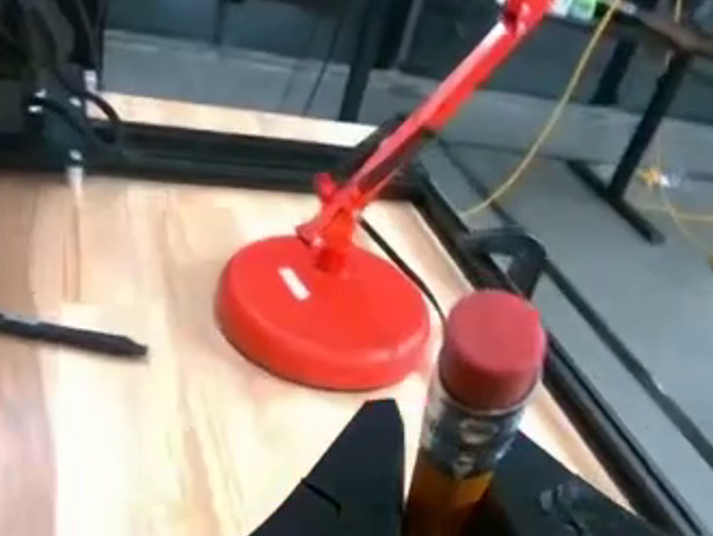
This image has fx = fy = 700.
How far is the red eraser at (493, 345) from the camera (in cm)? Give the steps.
Actual size ≈ 1.1 cm
Endpoints: (484, 408), (501, 291)
Size in the image = √((501 - 484)² + (408 - 291)²) = 118 px
Depth = focal length × actual size / size in the image = 700 × 1.1 / 118 = 6.5 cm
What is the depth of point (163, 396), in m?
0.396
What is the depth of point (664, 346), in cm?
239.6
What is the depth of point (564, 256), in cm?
276.7
